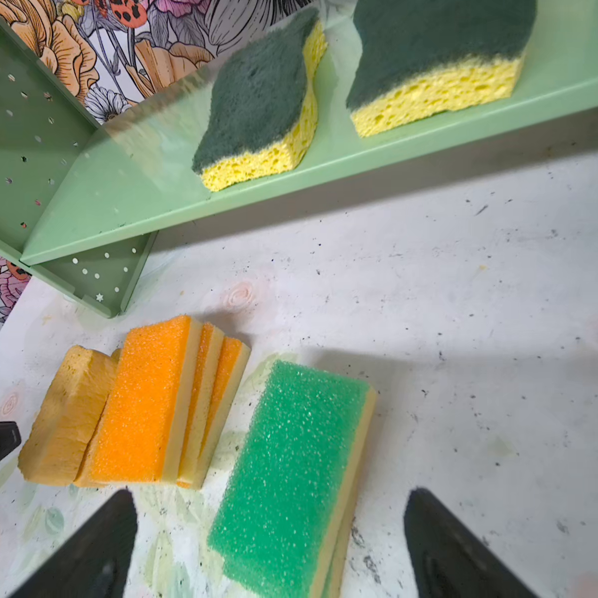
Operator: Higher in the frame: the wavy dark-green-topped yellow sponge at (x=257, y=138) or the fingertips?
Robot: the wavy dark-green-topped yellow sponge at (x=257, y=138)
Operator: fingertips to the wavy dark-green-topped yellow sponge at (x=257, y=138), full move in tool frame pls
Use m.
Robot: 0.004 m to the left, 0.086 m up, 0.131 m forward
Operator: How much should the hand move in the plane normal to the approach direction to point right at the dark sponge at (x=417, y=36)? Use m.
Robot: 0.063 m to the right, 0.122 m up
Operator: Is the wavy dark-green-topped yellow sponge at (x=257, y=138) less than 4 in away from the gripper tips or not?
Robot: no
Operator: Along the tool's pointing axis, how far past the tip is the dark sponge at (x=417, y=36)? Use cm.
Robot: approx. 11.1 cm
